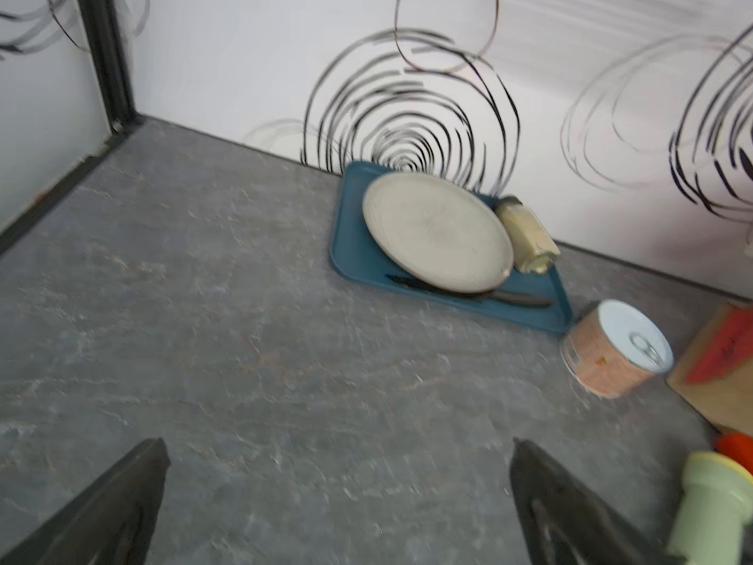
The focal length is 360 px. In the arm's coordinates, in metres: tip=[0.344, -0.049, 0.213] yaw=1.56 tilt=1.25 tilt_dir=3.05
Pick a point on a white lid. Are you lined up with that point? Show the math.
White lid: at (635, 335)
Where the gripper would land, going straight down: (264, 554)
Offset right in the picture: about 0.350 m
Offset up in the picture: about 0.166 m
Picture right, in the arm's axes = (cos(yaw), sin(yaw)) = (cos(1.56), sin(1.56)) = (0.011, 1.000)
Picture up, in the arm's axes = (-sin(yaw), cos(yaw)) = (-1.000, 0.011)
Move = offset right * picture right + offset up * picture up = 0.350 * (0.011, 1.000) + 0.166 * (-1.000, 0.011) = (-0.162, 0.352) m
Goal = tip + move = (0.344, -0.049) + (-0.162, 0.352) = (0.182, 0.303) m
Distance to move = sqrt((-0.162)^2 + 0.352^2) = 0.387 m
Lined up (within 0.02 m)? 0.387 >= 0.02, so no
